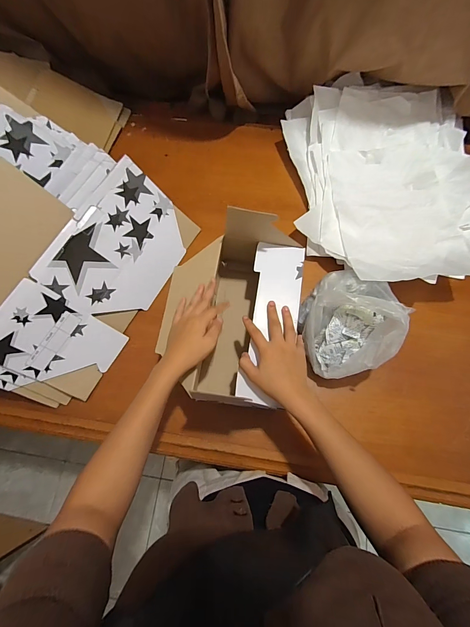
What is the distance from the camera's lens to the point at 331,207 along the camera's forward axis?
24.91 inches

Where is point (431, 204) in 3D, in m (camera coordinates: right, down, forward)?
(0.402, -0.223, 0.614)

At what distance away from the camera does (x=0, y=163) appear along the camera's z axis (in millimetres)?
462

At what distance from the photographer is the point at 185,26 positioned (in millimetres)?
623

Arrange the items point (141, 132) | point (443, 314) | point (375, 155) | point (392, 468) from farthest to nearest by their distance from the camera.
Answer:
point (141, 132), point (375, 155), point (443, 314), point (392, 468)

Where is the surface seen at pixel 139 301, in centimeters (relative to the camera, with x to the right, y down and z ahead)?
(-19.3, -2.5, 60.5)

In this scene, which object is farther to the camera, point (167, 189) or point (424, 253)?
point (167, 189)

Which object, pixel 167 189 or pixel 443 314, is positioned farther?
pixel 167 189

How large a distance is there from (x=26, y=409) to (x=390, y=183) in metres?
0.857

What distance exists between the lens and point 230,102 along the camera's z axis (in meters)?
0.710

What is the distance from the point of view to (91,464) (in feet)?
1.144

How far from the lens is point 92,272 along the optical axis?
1.794 ft

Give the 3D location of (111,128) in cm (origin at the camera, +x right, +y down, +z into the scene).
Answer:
(-30.1, -44.9, 72.9)

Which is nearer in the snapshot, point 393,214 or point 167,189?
point 393,214

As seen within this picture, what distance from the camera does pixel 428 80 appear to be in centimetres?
60.9

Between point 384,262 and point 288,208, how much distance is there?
9.15 inches

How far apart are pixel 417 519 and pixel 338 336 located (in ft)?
0.880

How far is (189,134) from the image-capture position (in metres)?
0.751

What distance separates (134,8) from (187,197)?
382 mm

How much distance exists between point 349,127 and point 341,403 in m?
0.586

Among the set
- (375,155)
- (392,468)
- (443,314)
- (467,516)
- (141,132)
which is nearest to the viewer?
(392,468)

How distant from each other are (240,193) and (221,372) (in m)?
0.407

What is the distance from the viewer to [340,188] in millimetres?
643
